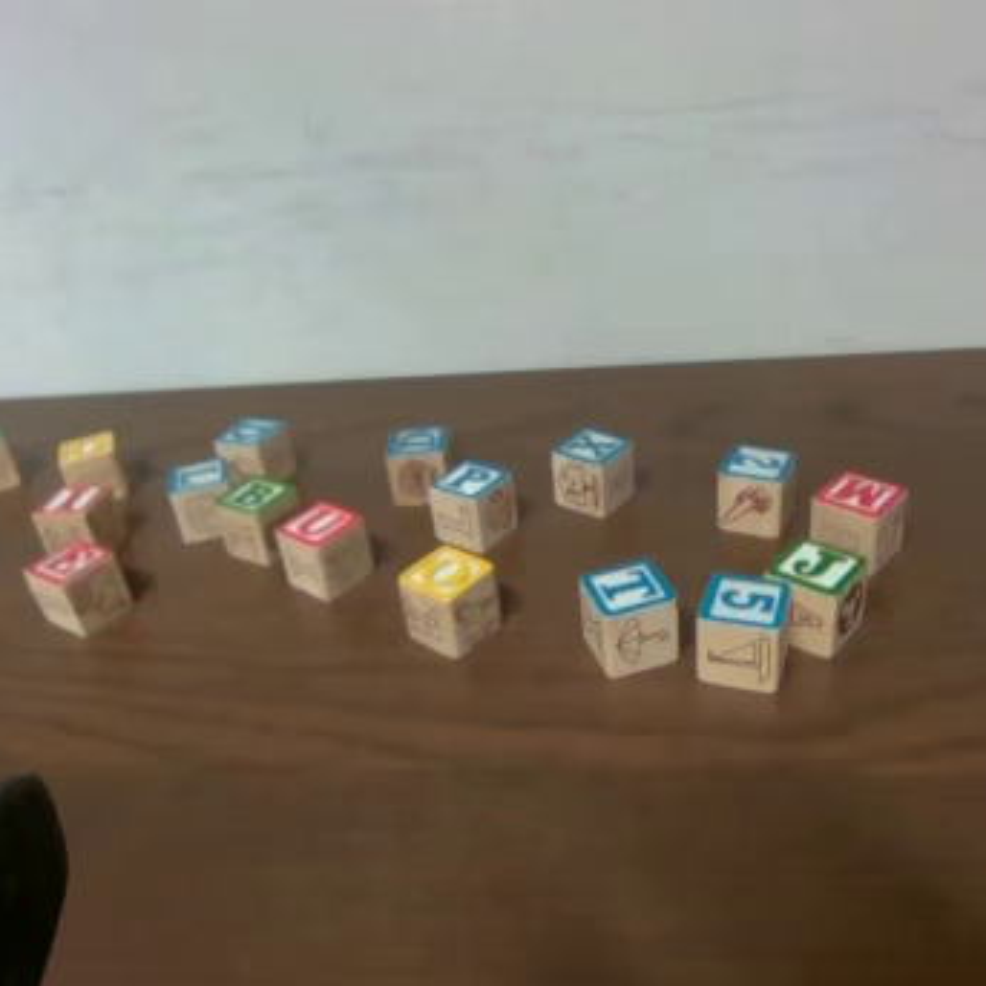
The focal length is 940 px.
Sideways adjustment for the red-faced cube at (326, 547)? [inches] Return JSON. Positive means right.

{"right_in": -3.4}

Robot self-check: advance 22 inches in gripper direction; still short of the red-faced cube at (326, 547)? Return JSON.

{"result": false}

